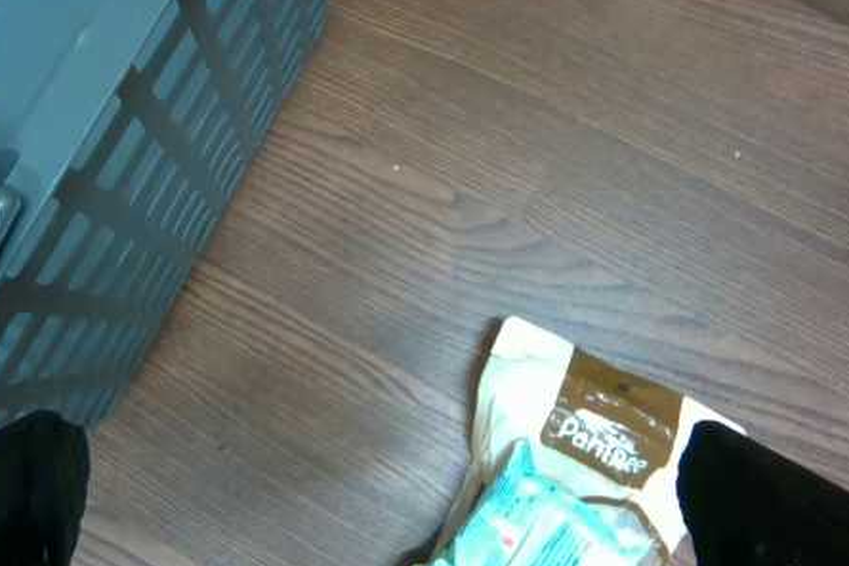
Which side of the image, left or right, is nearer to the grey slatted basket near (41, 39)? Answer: left
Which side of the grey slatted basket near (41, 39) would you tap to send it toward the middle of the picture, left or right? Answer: left
